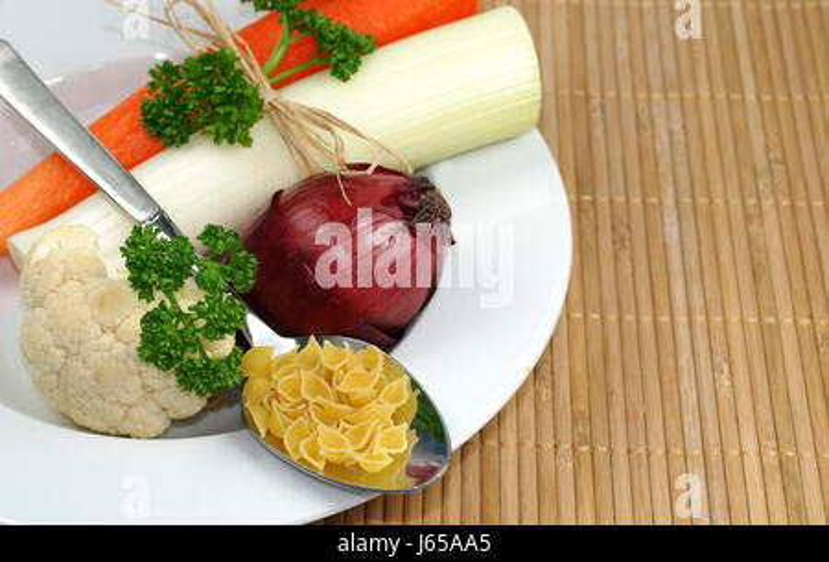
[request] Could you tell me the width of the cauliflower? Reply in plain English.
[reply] From the image, the width of the cauliflower is estimated at 6.5 cm.
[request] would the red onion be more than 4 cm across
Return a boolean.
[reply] true
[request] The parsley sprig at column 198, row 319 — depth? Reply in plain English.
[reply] The camera's distance to the parsley sprig at column 198, row 319 comes out to 42.3 cm.
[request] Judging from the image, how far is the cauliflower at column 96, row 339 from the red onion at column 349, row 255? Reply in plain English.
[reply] The straight-line distance between the cauliflower at column 96, row 339 and the red onion at column 349, row 255 is 7.7 cm.
